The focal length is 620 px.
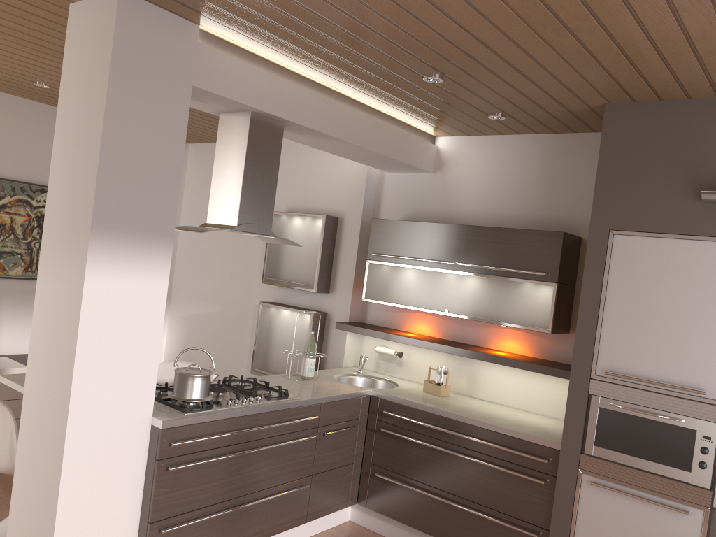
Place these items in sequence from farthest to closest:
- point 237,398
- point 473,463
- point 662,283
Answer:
point 473,463 → point 237,398 → point 662,283

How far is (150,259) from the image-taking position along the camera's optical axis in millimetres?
2745

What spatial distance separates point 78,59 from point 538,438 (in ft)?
9.56

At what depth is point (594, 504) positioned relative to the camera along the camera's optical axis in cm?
312

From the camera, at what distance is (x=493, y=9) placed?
2252 millimetres

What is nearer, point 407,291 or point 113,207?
point 113,207

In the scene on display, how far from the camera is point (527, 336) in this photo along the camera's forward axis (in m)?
4.01

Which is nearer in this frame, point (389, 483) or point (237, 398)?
point (237, 398)

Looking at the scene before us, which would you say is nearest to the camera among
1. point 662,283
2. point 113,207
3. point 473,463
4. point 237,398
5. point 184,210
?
point 113,207

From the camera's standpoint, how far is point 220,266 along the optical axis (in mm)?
5896

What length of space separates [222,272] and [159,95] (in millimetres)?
3311

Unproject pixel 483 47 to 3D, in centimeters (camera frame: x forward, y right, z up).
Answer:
(264, 54, 94)

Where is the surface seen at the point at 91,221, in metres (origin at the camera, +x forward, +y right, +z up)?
(2.51, -1.08, 0.19)

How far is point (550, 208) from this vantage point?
3.97 metres

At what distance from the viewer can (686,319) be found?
2926mm

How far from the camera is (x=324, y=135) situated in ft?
11.8

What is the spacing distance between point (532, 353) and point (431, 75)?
190 centimetres

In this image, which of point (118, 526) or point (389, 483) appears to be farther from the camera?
point (389, 483)

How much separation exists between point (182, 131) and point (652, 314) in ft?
7.84

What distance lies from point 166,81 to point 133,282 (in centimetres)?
89

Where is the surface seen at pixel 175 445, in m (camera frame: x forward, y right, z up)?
(2.82, -0.83, -0.80)

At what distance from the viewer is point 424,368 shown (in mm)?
4460

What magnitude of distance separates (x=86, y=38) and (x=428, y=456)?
2.87m
